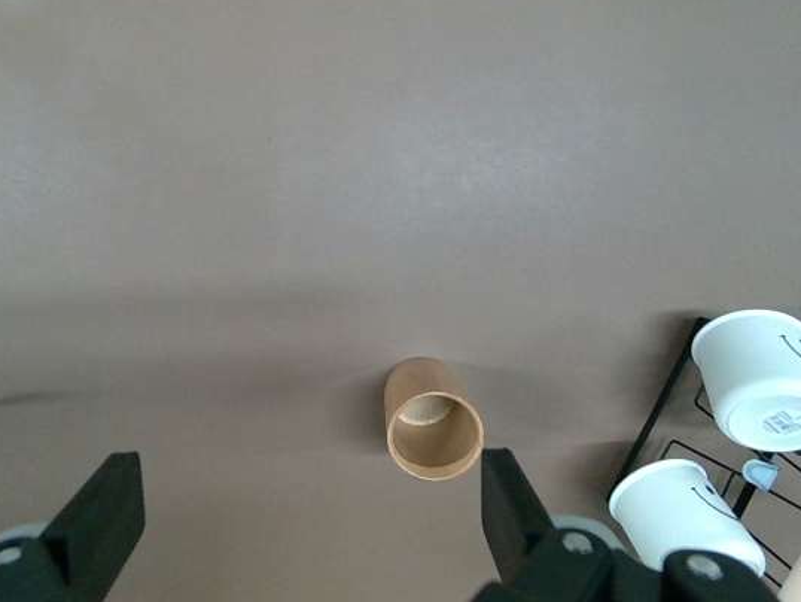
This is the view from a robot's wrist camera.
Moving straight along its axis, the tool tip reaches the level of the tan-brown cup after 398 mm.
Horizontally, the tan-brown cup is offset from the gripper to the right.
